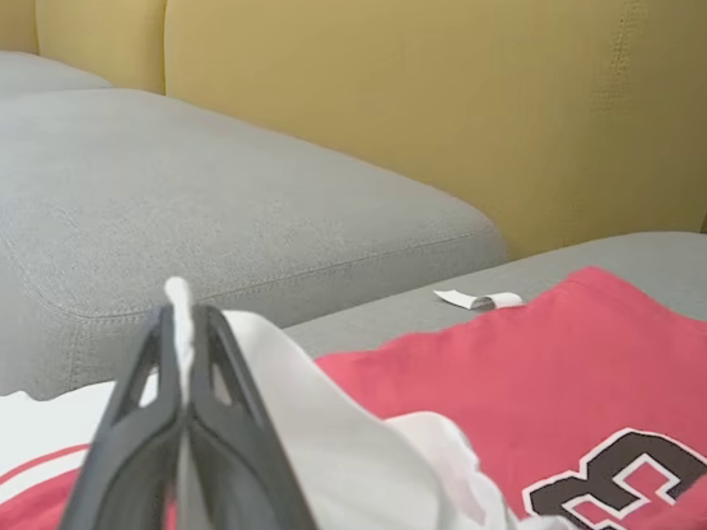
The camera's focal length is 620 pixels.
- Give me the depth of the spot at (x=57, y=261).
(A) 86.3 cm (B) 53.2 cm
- B
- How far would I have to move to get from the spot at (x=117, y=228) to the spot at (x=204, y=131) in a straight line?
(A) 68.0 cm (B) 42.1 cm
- B
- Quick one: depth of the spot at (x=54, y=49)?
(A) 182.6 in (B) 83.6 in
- B
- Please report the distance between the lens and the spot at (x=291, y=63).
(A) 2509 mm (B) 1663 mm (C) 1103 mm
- C
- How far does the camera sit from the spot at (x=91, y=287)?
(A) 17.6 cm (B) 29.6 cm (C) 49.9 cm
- C
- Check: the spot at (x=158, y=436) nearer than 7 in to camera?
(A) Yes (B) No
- A
